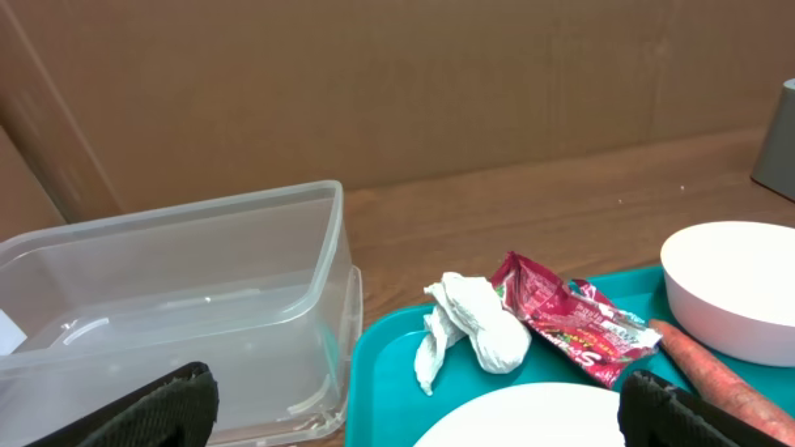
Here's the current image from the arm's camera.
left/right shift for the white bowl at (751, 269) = right by 25.1 cm
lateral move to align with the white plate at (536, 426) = right by 6.9 cm
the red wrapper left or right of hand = right
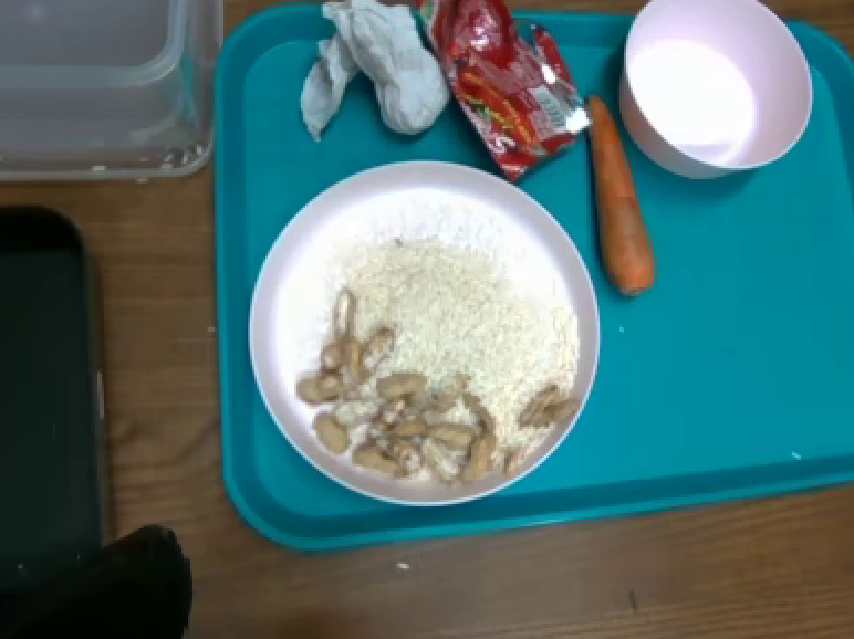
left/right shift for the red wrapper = left by 1.4 cm
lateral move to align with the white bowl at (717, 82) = right by 12.1 cm
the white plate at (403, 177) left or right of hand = left
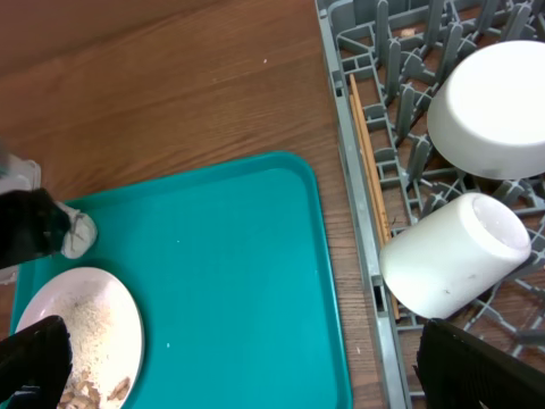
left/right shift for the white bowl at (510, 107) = right by 20.6 cm
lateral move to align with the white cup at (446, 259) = right by 14.1 cm
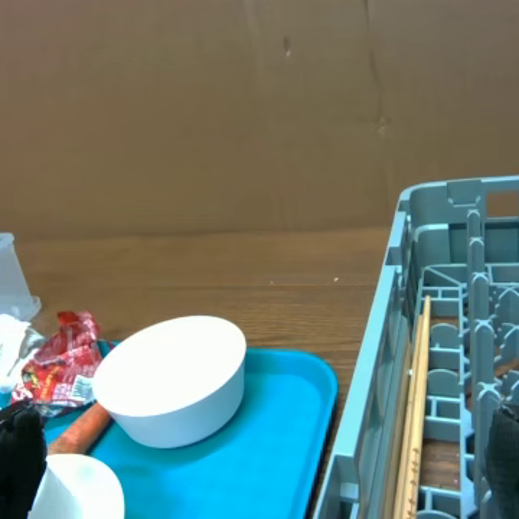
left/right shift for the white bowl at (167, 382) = left by 8.2 cm
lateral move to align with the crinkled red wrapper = left by 18.6 cm
